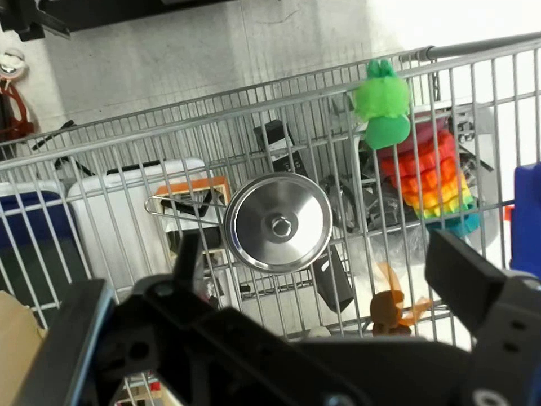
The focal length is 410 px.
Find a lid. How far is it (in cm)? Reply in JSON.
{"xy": [256, 231], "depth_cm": 38.5}
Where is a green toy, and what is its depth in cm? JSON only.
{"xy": [384, 106], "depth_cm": 35.2}
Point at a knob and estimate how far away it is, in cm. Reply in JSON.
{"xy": [282, 226], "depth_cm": 38.4}
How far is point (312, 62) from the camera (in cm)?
103.0
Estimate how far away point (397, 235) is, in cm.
88.1
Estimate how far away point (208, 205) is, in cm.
72.3
